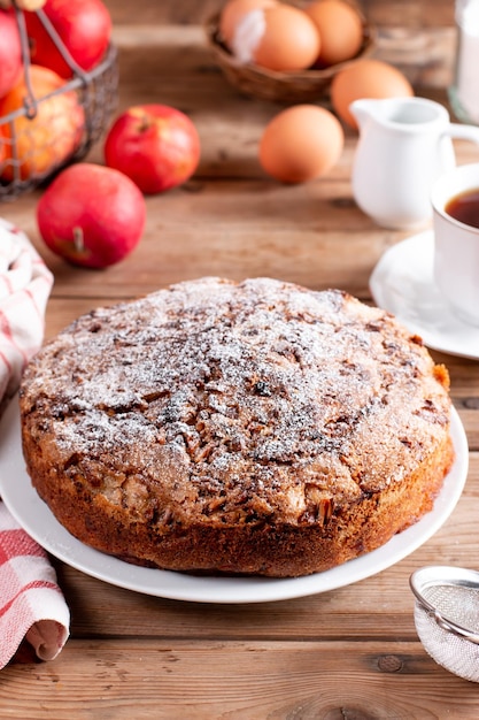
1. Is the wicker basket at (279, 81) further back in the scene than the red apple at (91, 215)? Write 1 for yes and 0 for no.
1
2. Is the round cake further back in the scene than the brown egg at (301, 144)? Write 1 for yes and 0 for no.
0
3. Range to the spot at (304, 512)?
652 mm
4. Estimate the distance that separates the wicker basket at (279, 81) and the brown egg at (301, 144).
100 mm
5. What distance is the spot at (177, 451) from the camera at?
663 mm
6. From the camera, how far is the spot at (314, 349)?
703 mm
